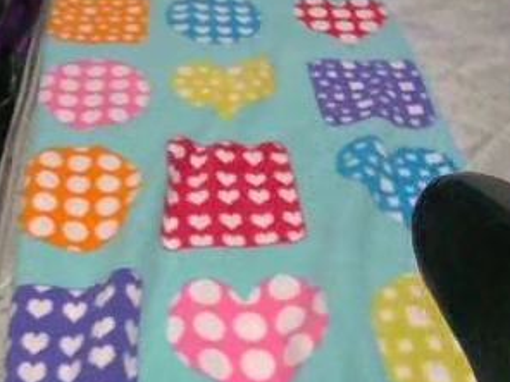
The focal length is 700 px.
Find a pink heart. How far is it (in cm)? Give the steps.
Location: (250, 345)
Opposite edges: (178, 295), (302, 362)
Apparent size = √((302 − 178)² + (362 − 295)²) = 141 px
Physical size ≈ 11.1 cm
Depth = focal length × physical size ÷ apparent size = 700 × 11.1 ÷ 141 = 55.1 cm
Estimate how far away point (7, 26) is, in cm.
117.7
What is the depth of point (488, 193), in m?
0.090
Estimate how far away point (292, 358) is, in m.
0.525
